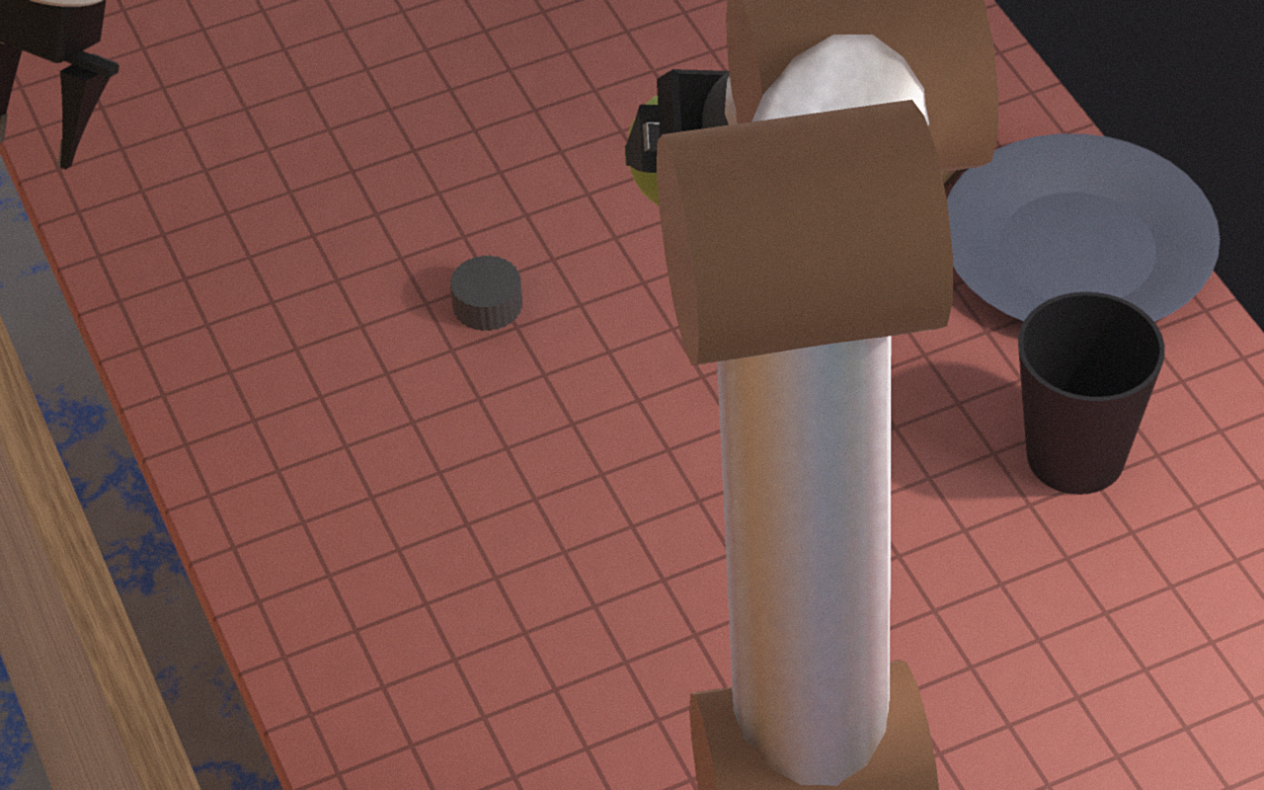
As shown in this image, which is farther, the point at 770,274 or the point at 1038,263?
the point at 1038,263

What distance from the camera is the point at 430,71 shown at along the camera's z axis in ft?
6.641

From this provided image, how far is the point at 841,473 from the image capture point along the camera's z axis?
1.271 meters

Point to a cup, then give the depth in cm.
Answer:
[1087, 364], 176.7 cm

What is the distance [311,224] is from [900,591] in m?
0.486

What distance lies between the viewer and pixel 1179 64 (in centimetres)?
238.2

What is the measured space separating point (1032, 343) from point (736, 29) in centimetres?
45.3

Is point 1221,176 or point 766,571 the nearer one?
point 766,571

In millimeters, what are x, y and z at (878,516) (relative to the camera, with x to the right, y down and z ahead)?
(111, 55, 1307)

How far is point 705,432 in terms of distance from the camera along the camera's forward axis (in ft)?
5.921

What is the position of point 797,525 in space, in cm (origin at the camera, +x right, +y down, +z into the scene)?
(7.3, 5.8, 128.7)

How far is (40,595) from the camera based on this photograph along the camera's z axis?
4.364ft

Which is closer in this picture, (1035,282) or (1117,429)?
(1117,429)

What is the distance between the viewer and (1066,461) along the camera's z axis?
1.737 metres

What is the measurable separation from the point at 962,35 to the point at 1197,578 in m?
0.529

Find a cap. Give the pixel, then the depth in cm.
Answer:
[486, 292], 185.5 cm

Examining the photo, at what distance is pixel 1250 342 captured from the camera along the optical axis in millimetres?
1840

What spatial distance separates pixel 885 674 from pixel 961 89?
0.926ft

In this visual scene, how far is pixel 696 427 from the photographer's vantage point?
1.807 metres
